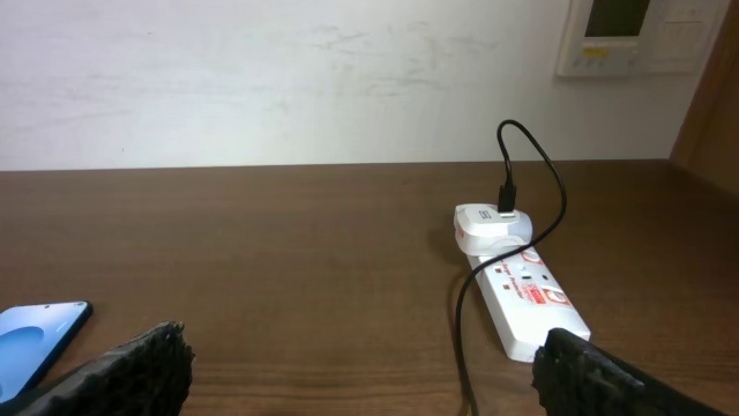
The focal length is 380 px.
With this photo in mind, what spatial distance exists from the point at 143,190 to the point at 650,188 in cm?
73.9

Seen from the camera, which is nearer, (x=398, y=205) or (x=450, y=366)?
(x=450, y=366)

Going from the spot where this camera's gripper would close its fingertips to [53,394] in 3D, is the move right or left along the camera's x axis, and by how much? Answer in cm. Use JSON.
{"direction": "left", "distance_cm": 4.9}

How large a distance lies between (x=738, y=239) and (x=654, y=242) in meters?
0.100

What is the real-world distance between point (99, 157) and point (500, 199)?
61.3cm

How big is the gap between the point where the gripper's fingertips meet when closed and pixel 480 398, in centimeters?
21.1

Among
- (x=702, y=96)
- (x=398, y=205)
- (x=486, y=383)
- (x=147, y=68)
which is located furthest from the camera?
(x=702, y=96)

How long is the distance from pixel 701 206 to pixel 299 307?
54.1 centimetres

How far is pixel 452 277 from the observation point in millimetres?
374

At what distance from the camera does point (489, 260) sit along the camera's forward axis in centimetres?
35.1

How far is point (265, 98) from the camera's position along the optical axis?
0.566 metres

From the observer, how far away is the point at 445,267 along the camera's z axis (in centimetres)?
38.7

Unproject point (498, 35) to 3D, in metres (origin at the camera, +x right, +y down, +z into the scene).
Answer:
(0.190, -0.246, 0.535)

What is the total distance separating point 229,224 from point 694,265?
520 mm

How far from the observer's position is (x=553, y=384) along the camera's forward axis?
0.089 metres

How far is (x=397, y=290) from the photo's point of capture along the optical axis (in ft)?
1.173

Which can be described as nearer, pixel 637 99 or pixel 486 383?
pixel 486 383

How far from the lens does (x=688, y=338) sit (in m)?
0.307

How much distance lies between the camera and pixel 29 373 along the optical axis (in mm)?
270

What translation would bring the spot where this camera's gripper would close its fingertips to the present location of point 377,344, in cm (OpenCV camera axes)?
(0.9, 7.7, 20.7)

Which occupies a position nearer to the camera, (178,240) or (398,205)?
(178,240)

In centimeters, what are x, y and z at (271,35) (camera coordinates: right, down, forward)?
(-13.2, -24.1, 52.4)

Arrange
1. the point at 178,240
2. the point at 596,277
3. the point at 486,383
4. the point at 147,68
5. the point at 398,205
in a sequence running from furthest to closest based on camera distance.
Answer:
1. the point at 147,68
2. the point at 398,205
3. the point at 178,240
4. the point at 596,277
5. the point at 486,383

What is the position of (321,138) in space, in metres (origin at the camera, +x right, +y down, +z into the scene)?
(-0.071, -0.110, 0.599)

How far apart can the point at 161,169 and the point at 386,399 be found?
53.1cm

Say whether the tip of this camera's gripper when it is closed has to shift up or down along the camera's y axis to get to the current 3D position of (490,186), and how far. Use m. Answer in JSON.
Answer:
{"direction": "up", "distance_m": 0.064}

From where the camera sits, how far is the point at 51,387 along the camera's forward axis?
6.0 centimetres
